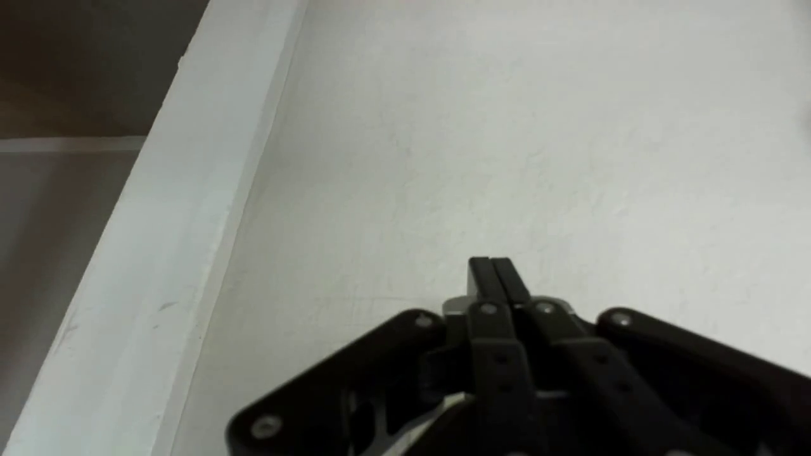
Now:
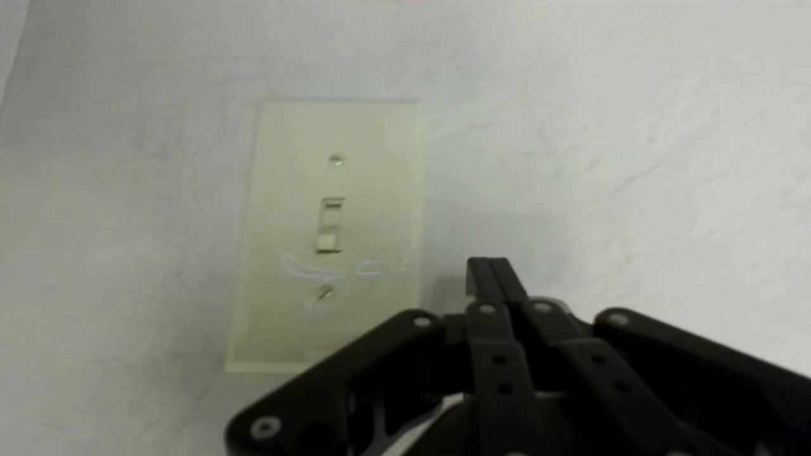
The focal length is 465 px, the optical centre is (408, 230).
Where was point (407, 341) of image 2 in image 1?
on the gripper
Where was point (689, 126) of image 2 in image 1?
out of view
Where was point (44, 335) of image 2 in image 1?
out of view
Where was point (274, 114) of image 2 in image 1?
hidden
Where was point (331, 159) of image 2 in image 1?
hidden
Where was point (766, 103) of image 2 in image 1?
out of view
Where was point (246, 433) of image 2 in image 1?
on the gripper
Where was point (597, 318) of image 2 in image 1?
on the gripper
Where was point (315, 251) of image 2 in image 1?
out of view
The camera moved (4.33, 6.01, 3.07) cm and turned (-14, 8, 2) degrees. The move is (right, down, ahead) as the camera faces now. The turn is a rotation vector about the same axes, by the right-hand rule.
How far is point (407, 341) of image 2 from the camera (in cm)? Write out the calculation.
Same point in image 1: it moves with the camera, so can't triangulate
Depth ≈ 11.1 cm
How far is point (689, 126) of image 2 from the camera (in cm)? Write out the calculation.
Same point in image 1: out of view, so can't triangulate
Depth ≈ 21.9 cm
